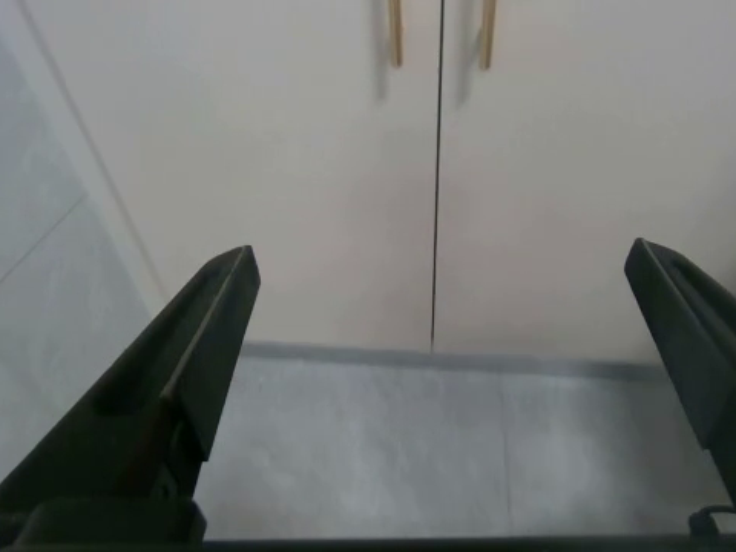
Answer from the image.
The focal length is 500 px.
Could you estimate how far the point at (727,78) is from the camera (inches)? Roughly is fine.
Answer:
~18 inches
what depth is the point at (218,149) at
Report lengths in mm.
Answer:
~575 millimeters
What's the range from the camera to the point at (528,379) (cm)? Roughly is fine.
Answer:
~87 centimeters
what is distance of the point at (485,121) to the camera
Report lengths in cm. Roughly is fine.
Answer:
~51 centimeters
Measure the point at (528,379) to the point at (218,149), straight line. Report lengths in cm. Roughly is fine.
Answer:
~64 centimeters
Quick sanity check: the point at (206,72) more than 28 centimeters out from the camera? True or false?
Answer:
true
